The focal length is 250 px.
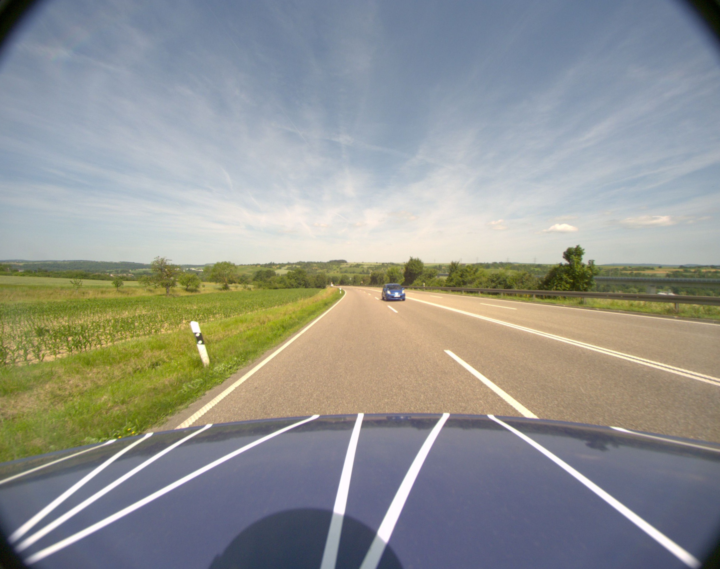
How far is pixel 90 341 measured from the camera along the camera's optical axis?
28.0 ft

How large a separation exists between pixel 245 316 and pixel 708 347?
18582 millimetres

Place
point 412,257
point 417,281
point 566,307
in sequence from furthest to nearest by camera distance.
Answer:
point 412,257
point 417,281
point 566,307

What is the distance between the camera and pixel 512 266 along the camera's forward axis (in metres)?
26.3

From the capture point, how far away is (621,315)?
447 inches

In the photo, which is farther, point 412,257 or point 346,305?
point 412,257

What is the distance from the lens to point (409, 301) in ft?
71.2

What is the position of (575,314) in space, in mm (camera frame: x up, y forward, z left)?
(-1288, 11809, -10024)

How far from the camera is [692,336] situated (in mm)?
7105

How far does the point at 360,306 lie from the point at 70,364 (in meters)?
14.4

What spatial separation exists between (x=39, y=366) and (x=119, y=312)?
48.6 feet

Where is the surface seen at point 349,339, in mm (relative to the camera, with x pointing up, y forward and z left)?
(-1587, 7771, 362)

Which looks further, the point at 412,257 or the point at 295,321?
the point at 412,257

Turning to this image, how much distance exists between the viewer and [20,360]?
737 cm

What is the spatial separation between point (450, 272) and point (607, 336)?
3652 cm

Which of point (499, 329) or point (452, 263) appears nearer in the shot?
point (499, 329)

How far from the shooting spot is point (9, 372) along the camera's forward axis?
546 cm

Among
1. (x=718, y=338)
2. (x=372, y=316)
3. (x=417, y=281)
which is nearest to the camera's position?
(x=718, y=338)

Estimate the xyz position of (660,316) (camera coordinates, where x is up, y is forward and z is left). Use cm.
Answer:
(-116, 1015, -1199)

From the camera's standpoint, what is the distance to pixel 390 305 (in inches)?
740

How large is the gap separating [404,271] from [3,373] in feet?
223

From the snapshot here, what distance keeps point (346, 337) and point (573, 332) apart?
705 centimetres

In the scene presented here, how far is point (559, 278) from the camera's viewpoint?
18.3 metres
